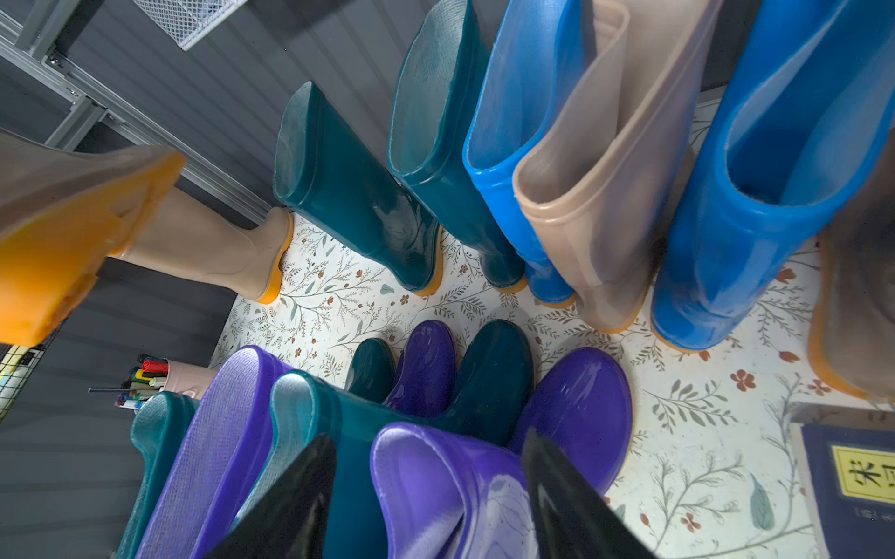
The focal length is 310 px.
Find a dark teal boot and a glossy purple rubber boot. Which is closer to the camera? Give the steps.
Dark teal boot: pixel (333, 183), depth ≈ 30.2 cm
Glossy purple rubber boot: pixel (470, 482), depth ≈ 11.6 cm
Depths: 11.6 < 30.2
Answer: glossy purple rubber boot
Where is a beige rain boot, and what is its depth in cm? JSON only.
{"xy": [191, 245], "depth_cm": 55.2}
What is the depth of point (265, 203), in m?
0.87
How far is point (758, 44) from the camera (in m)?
0.17
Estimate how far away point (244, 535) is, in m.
0.06
